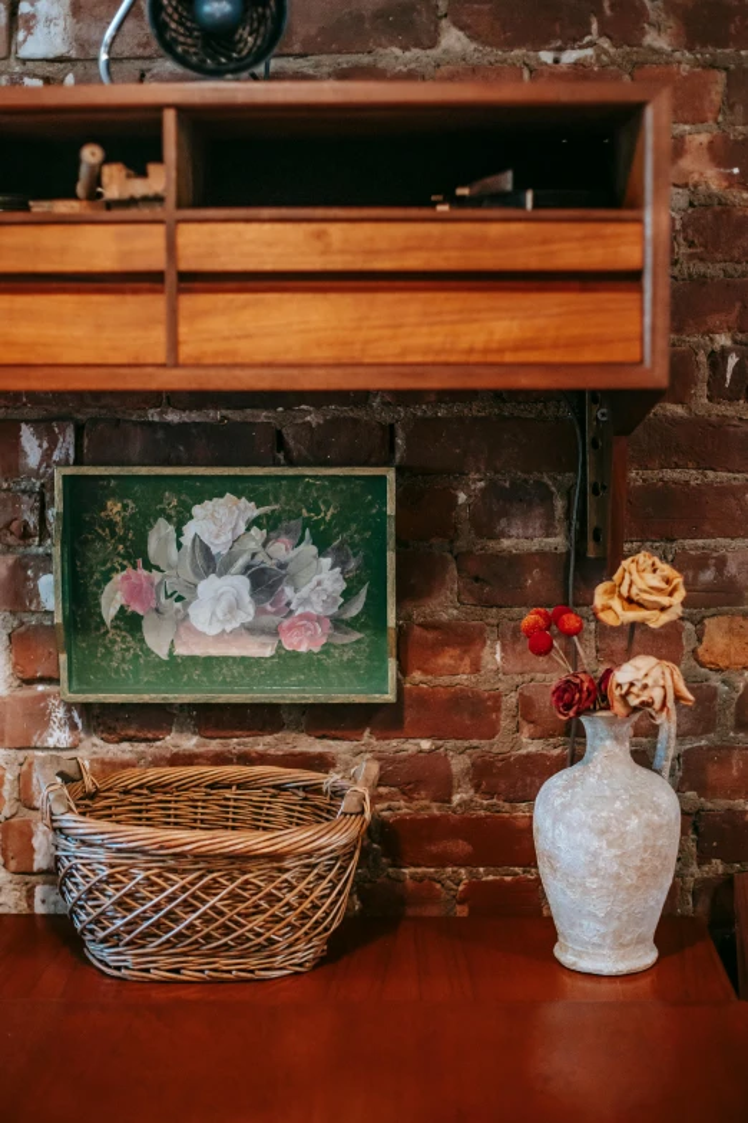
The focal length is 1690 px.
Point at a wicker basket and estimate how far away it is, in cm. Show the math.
Location: (205, 868)
Opposite edges: (59, 874), (354, 862)
Span in the image = √((354 - 59)² + (874 - 862)²) = 295 px
Physical span ≈ 27.9 cm
Distance = focal length × physical span / span in the image = 1690 × 27.9 / 295 = 159.8 cm
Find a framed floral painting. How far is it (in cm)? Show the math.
Location: (224, 585)
Opposite edges: (55, 580), (393, 588)
Span in the image = √((393 - 55)² + (588 - 580)²) = 338 px
Physical span ≈ 35.6 cm
Distance = focal length × physical span / span in the image = 1690 × 35.6 / 338 = 178.0 cm
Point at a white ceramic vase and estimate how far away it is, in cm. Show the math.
Location: (606, 854)
Opposite edges: (606, 713), (606, 974)
Span in the image = 974 - 713 = 261 px
Physical span ≈ 24.9 cm
Distance = focal length × physical span / span in the image = 1690 × 24.9 / 261 = 161.2 cm
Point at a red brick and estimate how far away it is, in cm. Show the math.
Location: (414, 716)
Opposite edges: (305, 723), (500, 710)
Span in the image = √((500 - 305)² + (723 - 710)²) = 195 px
Physical span ≈ 20.8 cm
Distance = focal length × physical span / span in the image = 1690 × 20.8 / 195 = 180.3 cm
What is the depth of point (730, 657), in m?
1.795
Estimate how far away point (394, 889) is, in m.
1.799
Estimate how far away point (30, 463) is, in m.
1.794
